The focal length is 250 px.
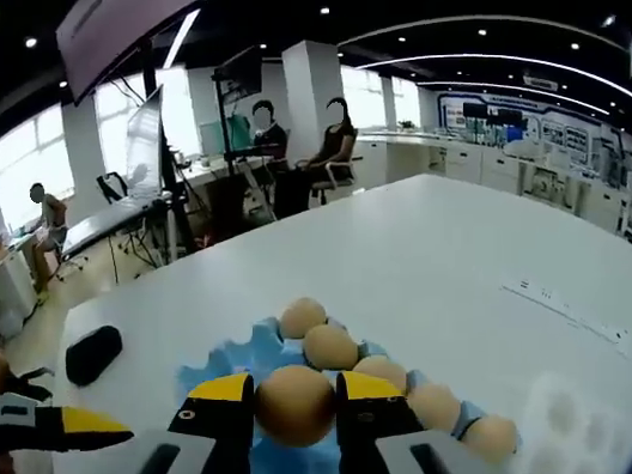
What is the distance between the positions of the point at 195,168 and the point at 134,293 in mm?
2414

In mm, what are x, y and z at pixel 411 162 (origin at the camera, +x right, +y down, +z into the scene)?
(1318, -1040, 3218)

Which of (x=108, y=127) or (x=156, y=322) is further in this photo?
(x=108, y=127)

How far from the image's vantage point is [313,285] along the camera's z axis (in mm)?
337

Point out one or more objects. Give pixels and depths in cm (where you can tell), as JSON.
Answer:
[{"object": "blue egg tray", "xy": [231, 359], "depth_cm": 19.2}, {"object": "white tray", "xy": [560, 444]}]

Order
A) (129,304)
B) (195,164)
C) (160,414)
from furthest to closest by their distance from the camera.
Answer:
(195,164)
(129,304)
(160,414)

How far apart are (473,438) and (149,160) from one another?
67.0 centimetres

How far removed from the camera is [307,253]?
42.2cm

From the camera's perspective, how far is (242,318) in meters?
0.283

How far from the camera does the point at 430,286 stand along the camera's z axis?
308 millimetres

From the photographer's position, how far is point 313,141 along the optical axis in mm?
4111

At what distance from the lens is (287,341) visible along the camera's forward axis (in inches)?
7.83

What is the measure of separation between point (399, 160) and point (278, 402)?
3.341 m

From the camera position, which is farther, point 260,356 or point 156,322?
point 156,322

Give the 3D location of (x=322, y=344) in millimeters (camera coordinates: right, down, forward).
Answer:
(6, 80, 178)

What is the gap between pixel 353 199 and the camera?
0.683m

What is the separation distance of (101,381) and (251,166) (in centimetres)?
196.7

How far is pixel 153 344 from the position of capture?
0.790 feet
